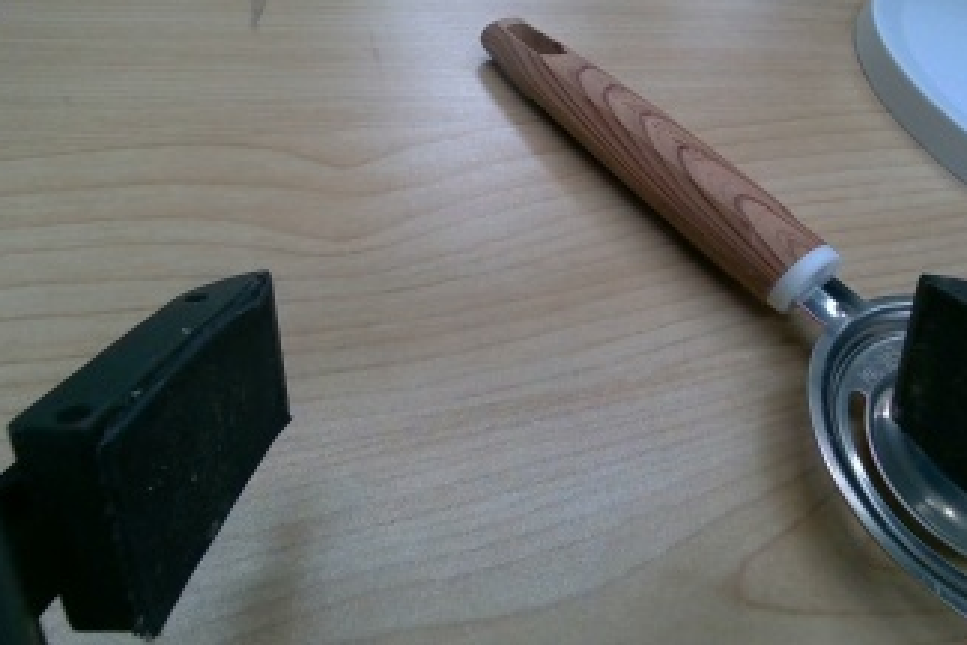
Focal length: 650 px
Edge to edge, the handle at pixel (x=726, y=216) spans 2 cm.
In camera coordinates, the handle at pixel (x=726, y=216) has a depth of 15 cm.
